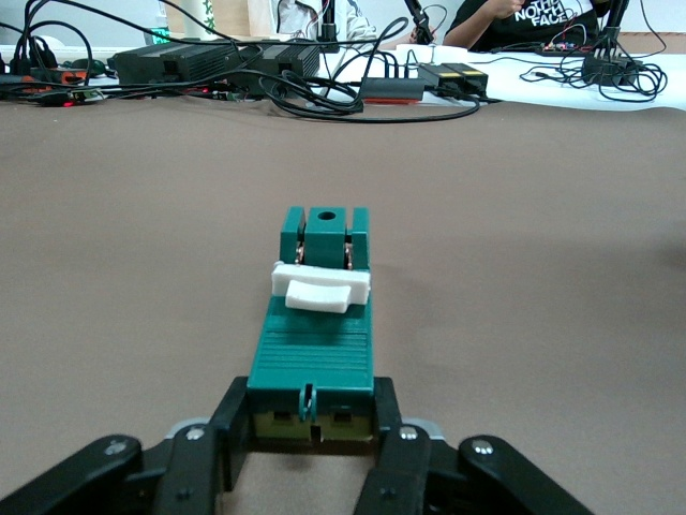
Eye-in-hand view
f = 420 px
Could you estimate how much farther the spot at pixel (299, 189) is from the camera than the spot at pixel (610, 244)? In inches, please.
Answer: about 2.9 in
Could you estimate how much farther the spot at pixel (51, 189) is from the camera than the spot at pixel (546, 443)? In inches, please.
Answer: about 7.5 in
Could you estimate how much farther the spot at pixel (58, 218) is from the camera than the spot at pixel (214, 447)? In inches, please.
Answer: about 7.5 in
